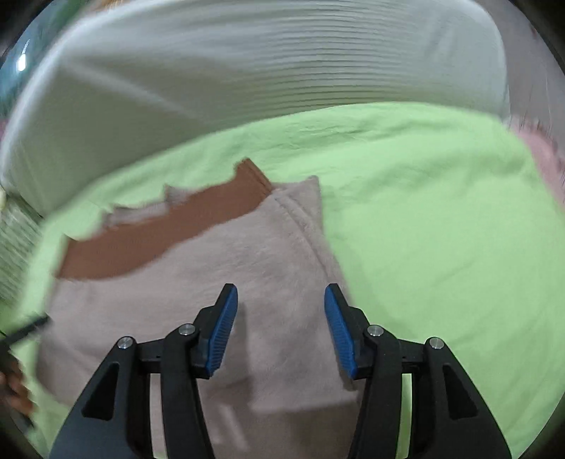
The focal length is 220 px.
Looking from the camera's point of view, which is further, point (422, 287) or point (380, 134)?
point (380, 134)

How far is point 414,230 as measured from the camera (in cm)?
15.4

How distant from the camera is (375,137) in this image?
22.7 cm

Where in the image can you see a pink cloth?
(544, 159)

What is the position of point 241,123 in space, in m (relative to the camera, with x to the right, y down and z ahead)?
(-0.060, -0.179, 0.314)

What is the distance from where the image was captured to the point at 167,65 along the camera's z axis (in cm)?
22.2

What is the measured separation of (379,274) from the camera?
0.464 feet

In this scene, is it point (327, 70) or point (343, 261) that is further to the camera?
point (327, 70)

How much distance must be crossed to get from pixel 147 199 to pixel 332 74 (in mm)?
337

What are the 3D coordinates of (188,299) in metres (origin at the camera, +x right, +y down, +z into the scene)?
(-0.069, 0.049, 0.152)

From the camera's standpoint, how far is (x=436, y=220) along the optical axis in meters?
0.154

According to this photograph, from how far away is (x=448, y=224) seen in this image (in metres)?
0.148

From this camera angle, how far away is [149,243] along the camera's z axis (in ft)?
0.669

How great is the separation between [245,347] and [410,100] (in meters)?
0.402

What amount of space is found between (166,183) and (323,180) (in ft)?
0.688

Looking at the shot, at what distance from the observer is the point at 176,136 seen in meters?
0.314

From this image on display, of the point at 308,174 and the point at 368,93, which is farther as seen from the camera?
the point at 368,93

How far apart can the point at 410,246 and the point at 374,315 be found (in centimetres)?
6.2
